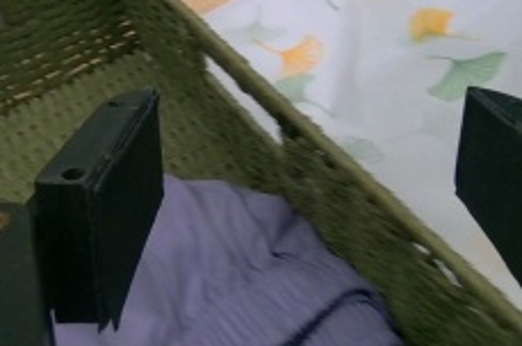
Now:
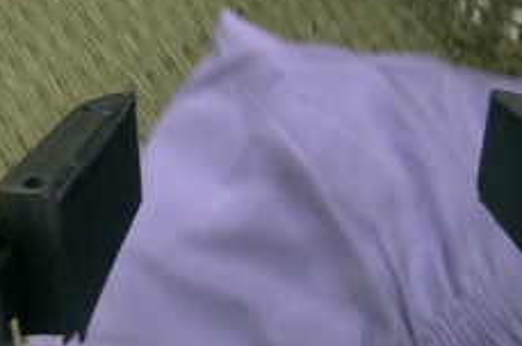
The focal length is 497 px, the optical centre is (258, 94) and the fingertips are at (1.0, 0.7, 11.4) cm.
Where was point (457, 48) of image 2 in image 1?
[256, 181]
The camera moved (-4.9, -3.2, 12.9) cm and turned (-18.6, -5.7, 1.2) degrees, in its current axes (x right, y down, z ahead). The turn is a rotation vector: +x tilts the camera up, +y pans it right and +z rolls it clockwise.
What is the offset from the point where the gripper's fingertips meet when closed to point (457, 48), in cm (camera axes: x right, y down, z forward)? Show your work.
In image 1: (256, 181)
Lens distortion: small
Without the rotation = (256, 181) rotated by (18.6, 5.7, -1.2) degrees = (306, 18)
Parallax in x = 306 − 457 = -151 px
Pixels from centre = 306 − 258 = 48 px
Depth = (focal length × move right − pixels from centre × move ahead) ÷ parallax = (497 × (-4.9) − 48 × 12.9) ÷ (-151) = (-2435.3 − 619.2) ÷ (-151) = -3054.5 ÷ (-151) = 20.2 cm
Right of the camera = (x − centre x) × depth ÷ focal length = (457 − 258) × 20.2 ÷ 497 = 8.1 cm
Down from the camera = (y − centre y) × depth ÷ focal length = (48 − 94) × 20.2 ÷ 497 = -1.9 cm
From the fingertips = (right, down, depth) − fingertips = (8.1, -1.9, 20.2) − (1.0, 0.7, 11.4) = (7.1, -2.6, 8.8) cm
Would closing now pinch that exact spot? no
